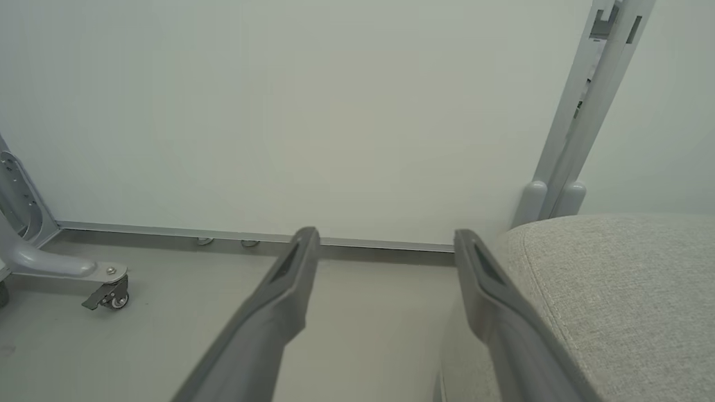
- Which is farther out, the spot at (x=643, y=265) or the spot at (x=265, y=160)?
- Out of the spot at (x=643, y=265) and the spot at (x=265, y=160), the one further from the camera is the spot at (x=265, y=160).
- please estimate depth for the spot at (x=295, y=294)
- Relative to the camera, the spot at (x=295, y=294) sits at a depth of 0.085 meters.
- What depth does the camera see the spot at (x=596, y=102) at?
- The distance from the camera to the spot at (x=596, y=102) comes out to 0.501 meters.
- Guess how far the spot at (x=408, y=154) is from the lens.
- Seen from the camera, the spot at (x=408, y=154) lies at a depth of 0.572 meters.
- Quick check: how far is the spot at (x=168, y=112) from the spot at (x=408, y=154)?
- A straight line from the spot at (x=168, y=112) to the spot at (x=408, y=154) would be 0.398 meters long.
